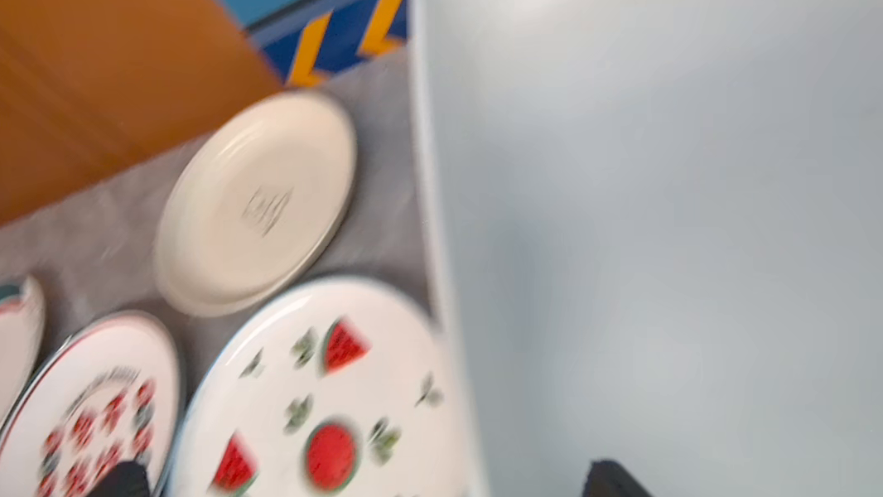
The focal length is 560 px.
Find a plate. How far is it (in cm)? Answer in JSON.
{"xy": [258, 201], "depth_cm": 49.3}
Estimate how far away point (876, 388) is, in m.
0.239
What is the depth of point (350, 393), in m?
0.358
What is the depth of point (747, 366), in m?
0.265
